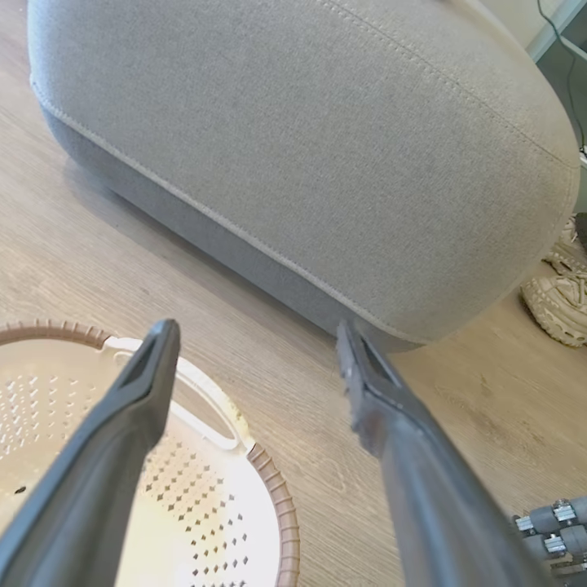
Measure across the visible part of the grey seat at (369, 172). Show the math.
Physical size ≈ 49.8 cm
Edges: (92, 172), (578, 172)
Size in the image = 578 - 92 = 486 px
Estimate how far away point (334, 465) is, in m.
0.433
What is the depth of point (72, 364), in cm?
26.2
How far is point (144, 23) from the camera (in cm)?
35.1
